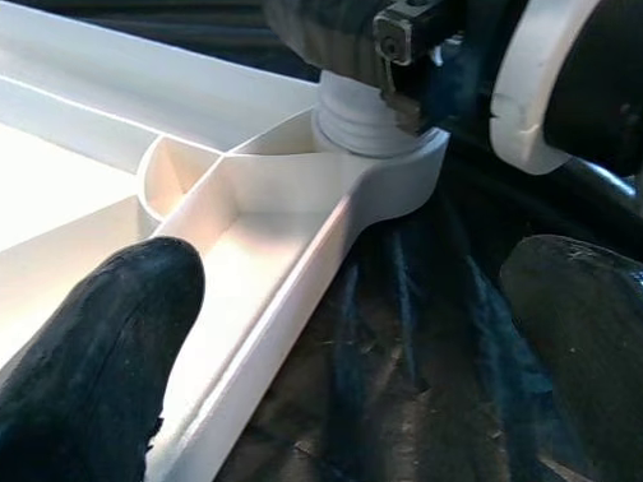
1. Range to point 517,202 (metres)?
About 0.192 m
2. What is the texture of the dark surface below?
It looks shiny and wrinkled, with creases running across it.
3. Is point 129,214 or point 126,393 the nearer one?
Point 126,393
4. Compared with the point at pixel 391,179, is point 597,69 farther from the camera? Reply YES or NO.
NO
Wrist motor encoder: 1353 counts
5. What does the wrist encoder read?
1353 counts
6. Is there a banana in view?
No, there isn't.
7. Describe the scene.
A white plastic frame with raised walls and a rounded corner rests on a shiny, wrinkled dark surface. A white cylindrical piece sits at the corner, with dark mechanical parts above it. Two dark, rounded gripper fingers reach in from the lower left and right.
